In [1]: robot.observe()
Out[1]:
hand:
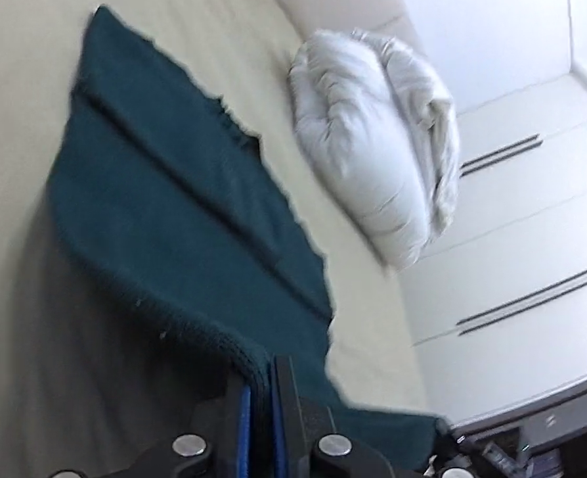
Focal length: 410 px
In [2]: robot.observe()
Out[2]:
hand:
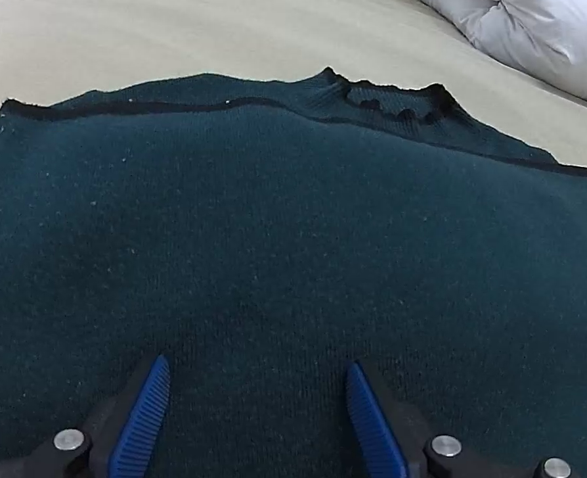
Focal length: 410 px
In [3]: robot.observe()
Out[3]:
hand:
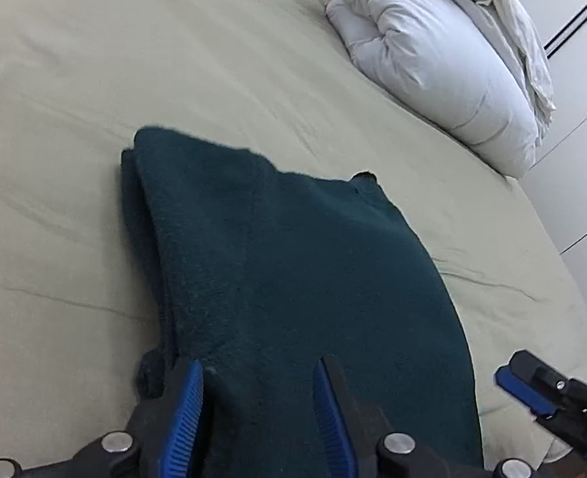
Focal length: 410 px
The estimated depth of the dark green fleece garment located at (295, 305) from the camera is 0.190 metres.
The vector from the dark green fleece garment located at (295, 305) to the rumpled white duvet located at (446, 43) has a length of 0.702 metres.
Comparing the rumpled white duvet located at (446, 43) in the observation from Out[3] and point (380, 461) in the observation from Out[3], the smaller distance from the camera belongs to point (380, 461) in the observation from Out[3].
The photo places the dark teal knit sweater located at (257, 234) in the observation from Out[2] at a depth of 0.141 metres.
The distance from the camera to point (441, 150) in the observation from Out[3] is 0.712 metres.
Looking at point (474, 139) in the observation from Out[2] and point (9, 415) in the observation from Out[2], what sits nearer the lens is point (9, 415) in the observation from Out[2].
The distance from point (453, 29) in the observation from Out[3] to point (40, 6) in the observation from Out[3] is 0.714 metres.
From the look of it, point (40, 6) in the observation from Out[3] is 0.267 metres from the camera.
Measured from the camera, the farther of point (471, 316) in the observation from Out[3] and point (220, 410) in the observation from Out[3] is point (471, 316) in the observation from Out[3].
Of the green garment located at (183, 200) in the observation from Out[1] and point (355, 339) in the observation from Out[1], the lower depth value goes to the green garment located at (183, 200) in the observation from Out[1].
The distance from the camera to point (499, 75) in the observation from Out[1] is 2.422 metres.
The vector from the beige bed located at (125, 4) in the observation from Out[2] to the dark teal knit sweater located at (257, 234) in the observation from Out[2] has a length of 0.353 metres.
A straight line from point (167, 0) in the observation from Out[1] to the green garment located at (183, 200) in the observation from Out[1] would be 0.386 metres long.
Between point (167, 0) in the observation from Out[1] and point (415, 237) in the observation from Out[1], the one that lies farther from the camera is point (415, 237) in the observation from Out[1].
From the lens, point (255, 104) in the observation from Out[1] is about 0.736 metres away.
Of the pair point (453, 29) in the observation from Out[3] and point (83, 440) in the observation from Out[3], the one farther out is point (453, 29) in the observation from Out[3].
